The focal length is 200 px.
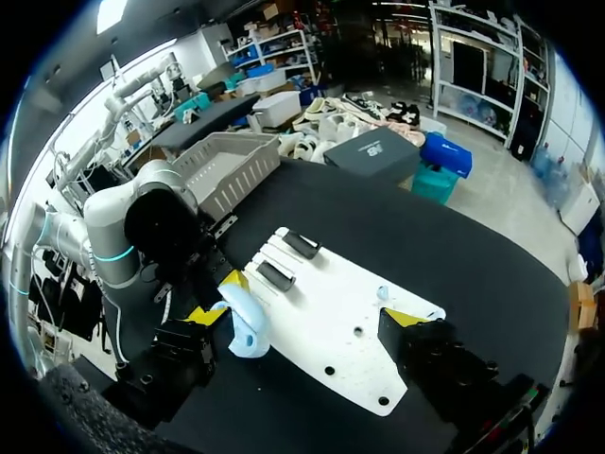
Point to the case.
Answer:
[247, 324]

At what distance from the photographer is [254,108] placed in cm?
139.9

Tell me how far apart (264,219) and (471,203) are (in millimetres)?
1569

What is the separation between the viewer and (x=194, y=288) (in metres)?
0.166

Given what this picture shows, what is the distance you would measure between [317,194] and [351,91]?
3.761m

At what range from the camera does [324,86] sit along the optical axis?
272.5 centimetres

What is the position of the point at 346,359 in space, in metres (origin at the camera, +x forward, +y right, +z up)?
(0.207, 0.048, -0.149)

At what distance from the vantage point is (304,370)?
0.209 meters

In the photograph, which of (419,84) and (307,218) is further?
(419,84)

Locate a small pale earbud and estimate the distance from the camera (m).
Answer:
[383, 294], 0.213 m

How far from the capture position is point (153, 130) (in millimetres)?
1858

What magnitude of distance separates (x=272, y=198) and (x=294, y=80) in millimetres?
3294

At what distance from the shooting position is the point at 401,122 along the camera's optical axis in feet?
2.884

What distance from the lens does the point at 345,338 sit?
0.223 m

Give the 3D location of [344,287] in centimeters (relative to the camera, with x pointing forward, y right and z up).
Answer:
(26.2, 5.1, -6.7)

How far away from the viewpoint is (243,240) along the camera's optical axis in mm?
359

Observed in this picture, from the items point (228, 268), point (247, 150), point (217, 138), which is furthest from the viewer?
point (217, 138)

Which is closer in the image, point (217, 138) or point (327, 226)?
point (327, 226)

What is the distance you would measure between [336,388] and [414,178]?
3.613 ft

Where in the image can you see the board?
(326,313)
